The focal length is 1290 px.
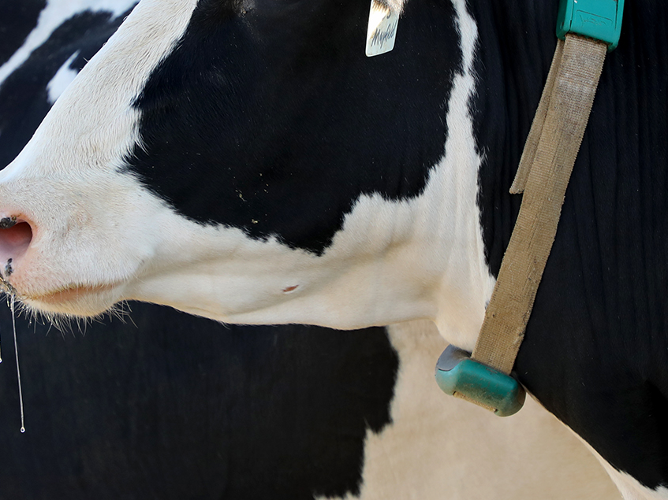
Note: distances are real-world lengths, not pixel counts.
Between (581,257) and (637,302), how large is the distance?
0.09 m

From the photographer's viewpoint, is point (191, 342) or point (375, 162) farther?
point (191, 342)

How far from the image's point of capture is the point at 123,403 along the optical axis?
233 cm

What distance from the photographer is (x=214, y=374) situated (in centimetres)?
221

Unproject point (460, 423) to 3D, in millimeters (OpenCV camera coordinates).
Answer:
(200, 273, 2074)

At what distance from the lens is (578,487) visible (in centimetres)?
205

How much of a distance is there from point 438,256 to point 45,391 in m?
0.98

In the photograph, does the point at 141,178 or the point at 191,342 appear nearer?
the point at 141,178

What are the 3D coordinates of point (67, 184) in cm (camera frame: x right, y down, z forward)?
(-34, -8, 166)

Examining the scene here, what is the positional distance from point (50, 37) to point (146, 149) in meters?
1.09

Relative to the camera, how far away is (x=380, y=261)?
70.4 inches

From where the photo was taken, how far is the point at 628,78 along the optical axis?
1.72 metres

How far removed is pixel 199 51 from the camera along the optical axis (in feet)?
5.49

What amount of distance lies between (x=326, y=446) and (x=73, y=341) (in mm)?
535

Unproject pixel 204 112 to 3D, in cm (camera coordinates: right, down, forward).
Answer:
(-17, -18, 166)

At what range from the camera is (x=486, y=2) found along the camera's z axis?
68.0 inches

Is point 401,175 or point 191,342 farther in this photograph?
point 191,342

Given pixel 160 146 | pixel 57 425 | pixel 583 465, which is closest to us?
pixel 160 146

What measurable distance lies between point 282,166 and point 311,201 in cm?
6

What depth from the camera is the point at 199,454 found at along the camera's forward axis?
226 cm

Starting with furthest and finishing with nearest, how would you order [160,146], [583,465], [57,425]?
[57,425], [583,465], [160,146]

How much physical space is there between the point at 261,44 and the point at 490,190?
0.37 metres

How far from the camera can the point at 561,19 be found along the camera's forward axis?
5.60 ft
